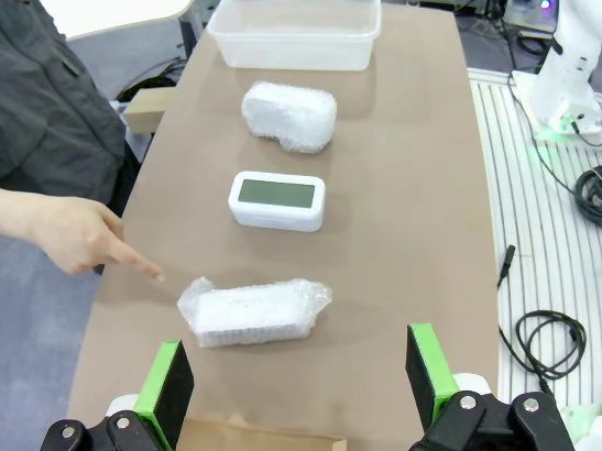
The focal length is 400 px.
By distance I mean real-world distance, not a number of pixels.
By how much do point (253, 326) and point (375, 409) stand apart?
0.190 metres

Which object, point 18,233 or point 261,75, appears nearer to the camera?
point 18,233

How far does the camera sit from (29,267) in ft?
5.344

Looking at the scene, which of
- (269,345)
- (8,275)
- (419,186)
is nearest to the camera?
(269,345)

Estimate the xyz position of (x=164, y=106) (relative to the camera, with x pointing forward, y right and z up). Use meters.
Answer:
(1.720, -0.627, 0.553)

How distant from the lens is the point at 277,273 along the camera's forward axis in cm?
56.5

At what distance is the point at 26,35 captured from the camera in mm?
521

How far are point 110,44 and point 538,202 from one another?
290.8 centimetres

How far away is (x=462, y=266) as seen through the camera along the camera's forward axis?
1.795 feet

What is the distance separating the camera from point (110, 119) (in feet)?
2.482

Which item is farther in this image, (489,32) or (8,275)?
(489,32)

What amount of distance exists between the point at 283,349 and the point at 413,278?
0.205 metres

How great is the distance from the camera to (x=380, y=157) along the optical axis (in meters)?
0.648

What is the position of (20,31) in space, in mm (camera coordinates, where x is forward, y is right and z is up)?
(505, -477, 335)

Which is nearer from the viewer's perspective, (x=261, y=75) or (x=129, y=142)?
(x=261, y=75)

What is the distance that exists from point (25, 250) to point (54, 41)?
148.9 cm

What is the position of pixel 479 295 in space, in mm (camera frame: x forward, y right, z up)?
(524, 253, -98)

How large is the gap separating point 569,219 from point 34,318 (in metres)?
1.992

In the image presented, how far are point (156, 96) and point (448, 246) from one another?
5.337 ft

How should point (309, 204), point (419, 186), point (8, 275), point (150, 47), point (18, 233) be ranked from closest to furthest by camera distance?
point (18, 233) < point (309, 204) < point (419, 186) < point (8, 275) < point (150, 47)

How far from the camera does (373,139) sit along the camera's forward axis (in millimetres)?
667

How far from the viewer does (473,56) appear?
2030mm

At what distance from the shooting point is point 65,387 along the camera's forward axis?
53.16 inches
